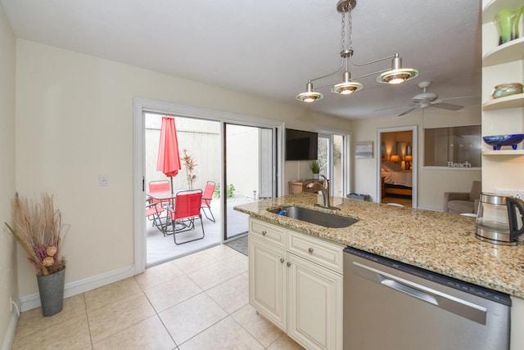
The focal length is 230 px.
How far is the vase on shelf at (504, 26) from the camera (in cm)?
121.8
